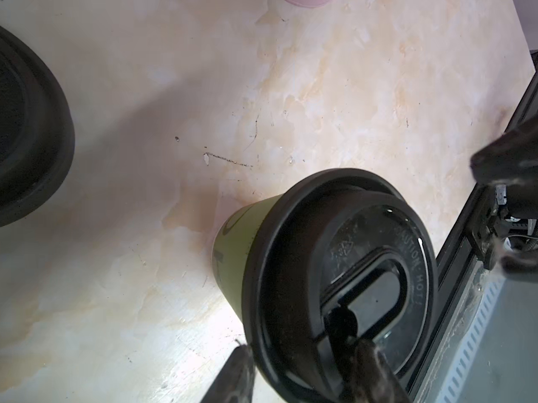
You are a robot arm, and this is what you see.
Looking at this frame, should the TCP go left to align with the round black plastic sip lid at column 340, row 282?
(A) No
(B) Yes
(A)

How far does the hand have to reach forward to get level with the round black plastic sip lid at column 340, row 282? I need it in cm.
1.1 centimetres

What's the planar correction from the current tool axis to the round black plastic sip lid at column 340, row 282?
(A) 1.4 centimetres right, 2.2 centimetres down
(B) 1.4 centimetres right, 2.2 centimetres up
(B)

